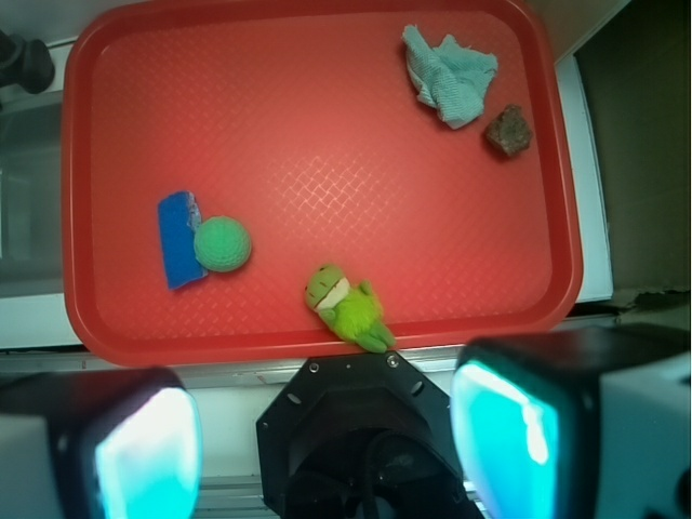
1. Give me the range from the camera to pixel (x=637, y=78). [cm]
24.2 cm
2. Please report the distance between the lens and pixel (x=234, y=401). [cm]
27.7 cm
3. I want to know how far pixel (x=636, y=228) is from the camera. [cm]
26.7 cm
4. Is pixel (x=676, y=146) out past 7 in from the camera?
Yes
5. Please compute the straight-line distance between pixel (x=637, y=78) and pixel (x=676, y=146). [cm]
6.4 cm
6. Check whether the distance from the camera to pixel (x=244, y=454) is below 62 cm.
Yes
